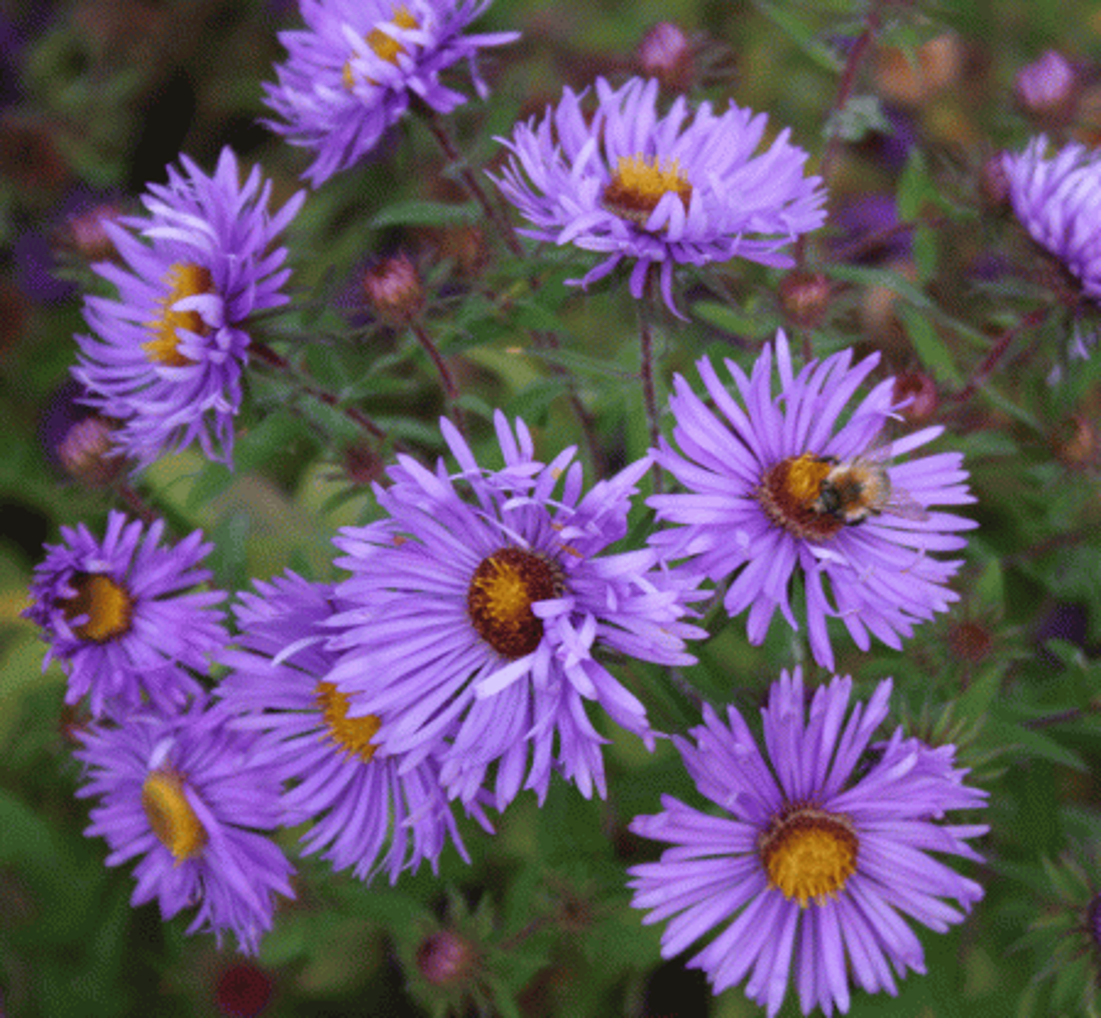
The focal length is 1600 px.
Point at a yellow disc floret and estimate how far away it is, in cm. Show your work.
Position in the image: (512, 598)
Endpoints: (497, 652), (524, 551)
Size in the image = √((524 - 497)² + (652 - 551)²) = 105 px
Physical size ≈ 1.1 cm
Distance from the camera = focal length × physical size / size in the image = 1600 × 1.1 / 105 = 16.8 cm
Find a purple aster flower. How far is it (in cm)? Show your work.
Position in the image: (505, 617)
Endpoints: (470, 798), (524, 427)
Size in the image = √((524 - 470)² + (798 - 427)²) = 375 px
Physical size ≈ 4.0 cm
Distance from the camera = focal length × physical size / size in the image = 1600 × 4.0 / 375 = 17.1 cm
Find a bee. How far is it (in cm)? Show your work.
Position in the image: (862, 490)
Endpoints: (823, 483), (928, 515)
Size in the image = √((928 - 823)² + (515 - 483)²) = 110 px
Physical size ≈ 1.2 cm
Distance from the camera = focal length × physical size / size in the image = 1600 × 1.2 / 110 = 17.5 cm
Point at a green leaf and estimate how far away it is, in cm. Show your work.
Position in the image: (426, 214)
Endpoints: (368, 223), (480, 214)
Size in the image = √((480 - 368)² + (223 - 214)²) = 112 px
Physical size ≈ 1.5 cm
Distance from the camera = focal length × physical size / size in the image = 1600 × 1.5 / 112 = 21.4 cm
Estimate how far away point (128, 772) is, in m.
0.195
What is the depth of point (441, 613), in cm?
17.7
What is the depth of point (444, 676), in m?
0.174
